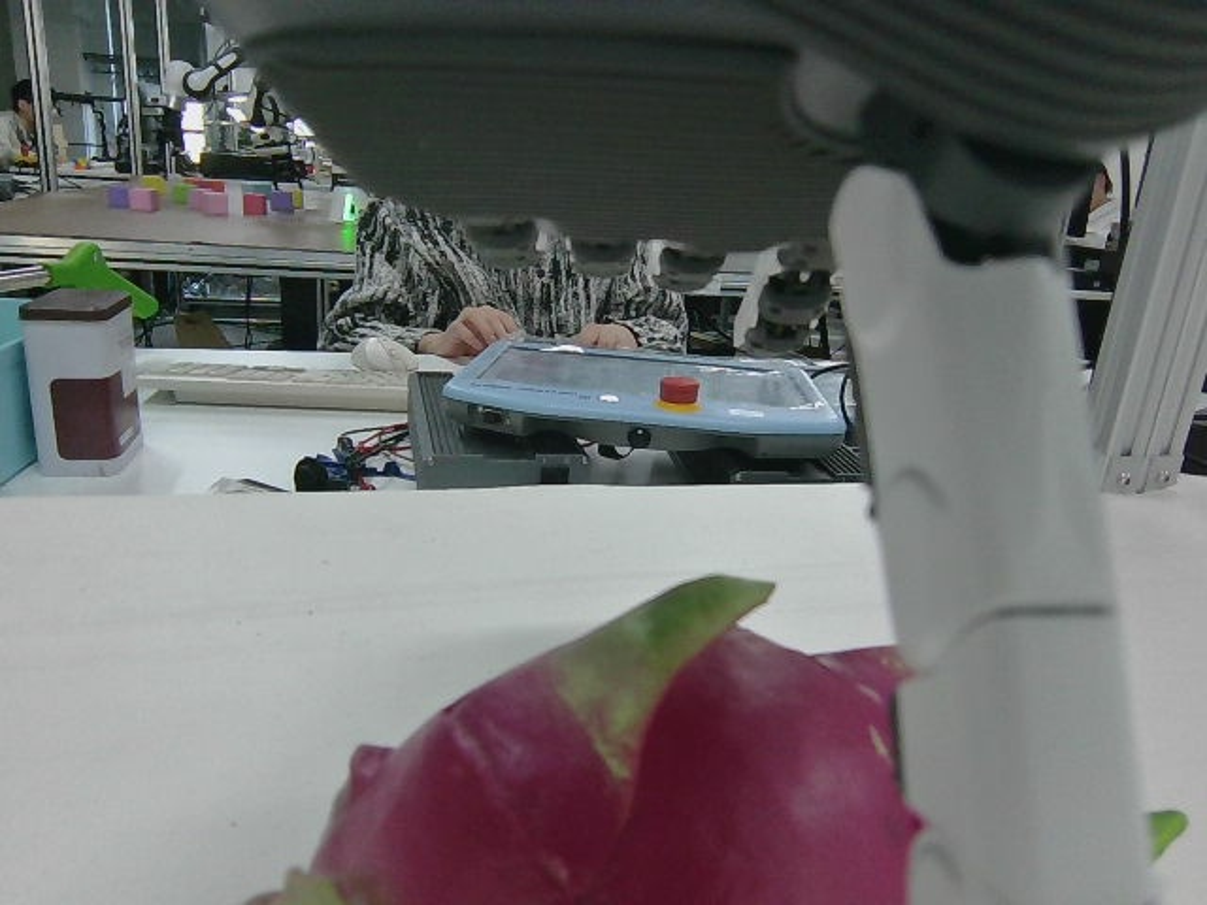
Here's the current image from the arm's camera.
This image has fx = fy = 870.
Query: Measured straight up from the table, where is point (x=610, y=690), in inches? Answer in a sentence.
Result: Its height is 3.8 in.
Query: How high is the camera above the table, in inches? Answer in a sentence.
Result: It's 7.3 in up.
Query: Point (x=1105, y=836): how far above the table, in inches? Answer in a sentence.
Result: Its height is 5.6 in.
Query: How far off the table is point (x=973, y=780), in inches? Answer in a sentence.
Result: It's 5.6 in up.
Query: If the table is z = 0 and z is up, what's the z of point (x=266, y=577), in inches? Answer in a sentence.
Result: Its height is 0.0 in.
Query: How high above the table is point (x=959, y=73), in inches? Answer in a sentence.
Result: It's 7.6 in up.
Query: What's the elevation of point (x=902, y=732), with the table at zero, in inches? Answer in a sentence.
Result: Its height is 5.6 in.
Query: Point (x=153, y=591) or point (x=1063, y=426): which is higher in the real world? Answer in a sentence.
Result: It's point (x=1063, y=426).
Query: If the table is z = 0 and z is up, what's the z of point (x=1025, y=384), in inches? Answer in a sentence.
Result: It's 6.7 in up.
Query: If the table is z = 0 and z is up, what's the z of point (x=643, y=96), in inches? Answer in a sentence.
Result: Its height is 7.5 in.
